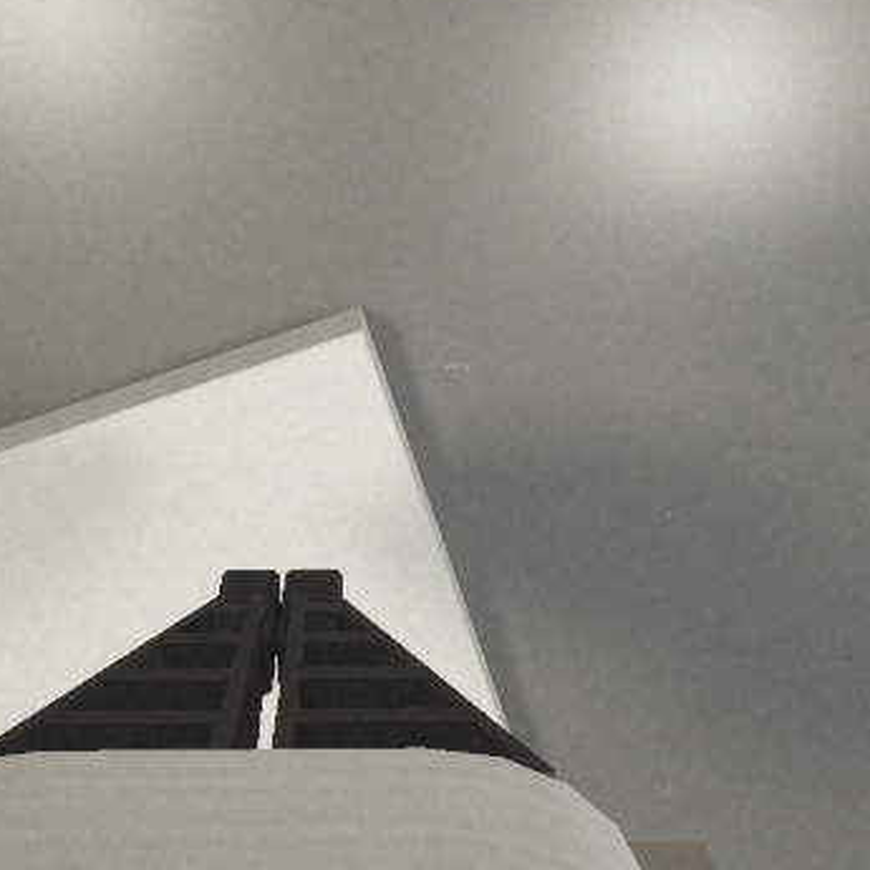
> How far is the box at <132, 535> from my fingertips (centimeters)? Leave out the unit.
10.4
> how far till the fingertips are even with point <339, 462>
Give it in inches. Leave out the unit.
3.4
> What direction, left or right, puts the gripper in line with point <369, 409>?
right
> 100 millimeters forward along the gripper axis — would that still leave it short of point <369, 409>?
nope
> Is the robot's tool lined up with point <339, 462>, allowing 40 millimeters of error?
yep
